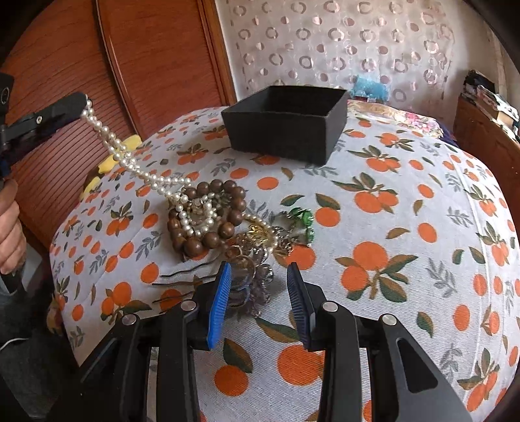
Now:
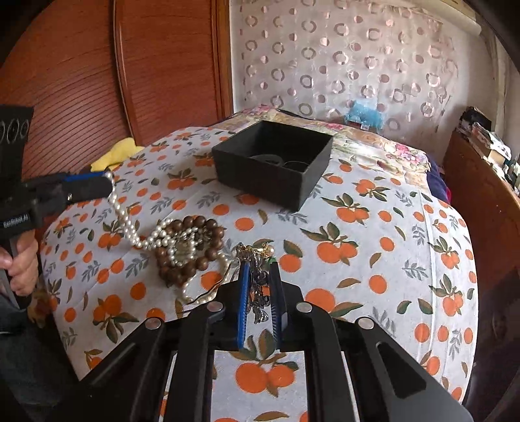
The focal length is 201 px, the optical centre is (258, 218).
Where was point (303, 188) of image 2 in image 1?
[327, 136]
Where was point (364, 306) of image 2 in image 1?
[419, 258]
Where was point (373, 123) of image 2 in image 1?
[379, 96]
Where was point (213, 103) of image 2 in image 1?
[215, 93]
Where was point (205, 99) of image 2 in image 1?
[207, 91]
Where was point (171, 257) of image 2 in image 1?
[186, 227]
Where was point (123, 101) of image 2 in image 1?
[123, 102]
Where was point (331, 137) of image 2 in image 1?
[346, 91]
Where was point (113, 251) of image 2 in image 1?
[121, 236]
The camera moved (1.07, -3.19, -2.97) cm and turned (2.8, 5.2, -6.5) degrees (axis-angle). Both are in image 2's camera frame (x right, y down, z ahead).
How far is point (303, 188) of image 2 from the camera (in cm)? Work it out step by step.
In image 1: (327, 136)
Lens distortion: too large to triangulate
Depth ≈ 21.5 cm
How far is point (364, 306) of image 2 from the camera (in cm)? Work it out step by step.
In image 1: (419, 258)
Lens distortion: too large to triangulate
Depth ≈ 15.4 cm
